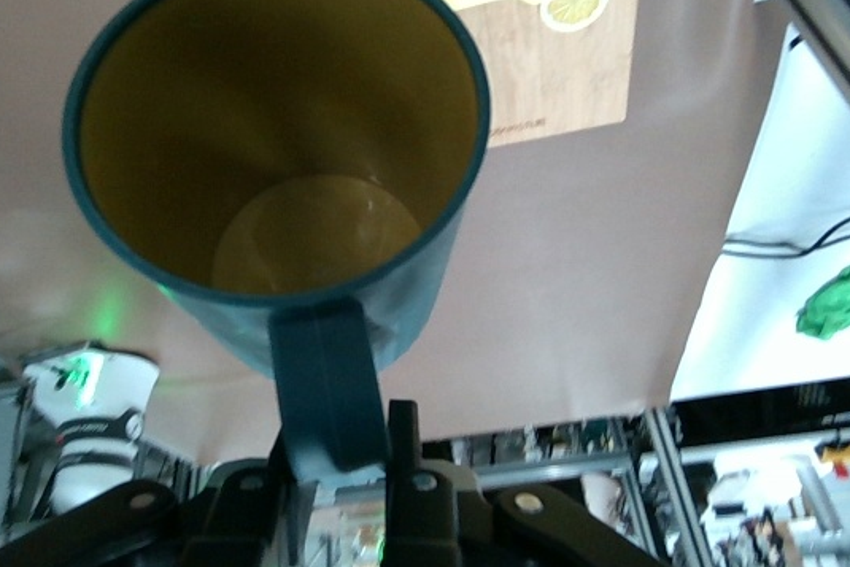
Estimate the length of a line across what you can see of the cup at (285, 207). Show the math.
True size: about 7.7 cm
Edges: (174, 299), (476, 51)
Size in pixels = sqrt((476 - 174)^2 + (299 - 51)^2) = 391 px
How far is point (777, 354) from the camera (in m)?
1.257
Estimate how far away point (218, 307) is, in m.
0.107
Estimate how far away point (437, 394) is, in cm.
131.2
